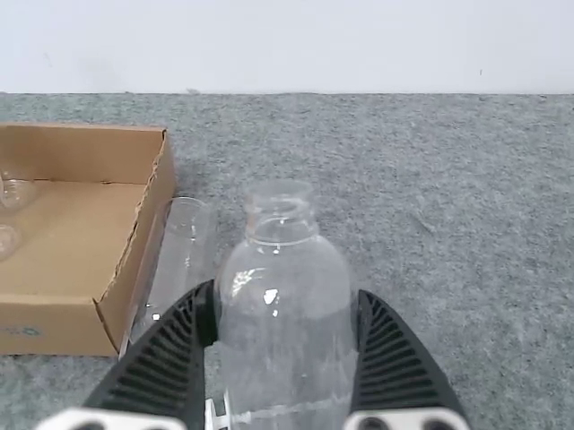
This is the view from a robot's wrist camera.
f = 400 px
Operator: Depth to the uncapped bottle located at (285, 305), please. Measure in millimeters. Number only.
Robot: 126
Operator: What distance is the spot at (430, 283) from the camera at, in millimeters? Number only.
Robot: 287
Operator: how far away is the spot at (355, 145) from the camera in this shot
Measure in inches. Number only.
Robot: 16.0
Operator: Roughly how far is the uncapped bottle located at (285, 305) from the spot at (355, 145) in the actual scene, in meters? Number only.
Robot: 0.303
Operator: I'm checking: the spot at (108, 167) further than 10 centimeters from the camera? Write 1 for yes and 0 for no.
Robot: 1
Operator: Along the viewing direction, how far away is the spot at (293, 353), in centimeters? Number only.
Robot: 12.8
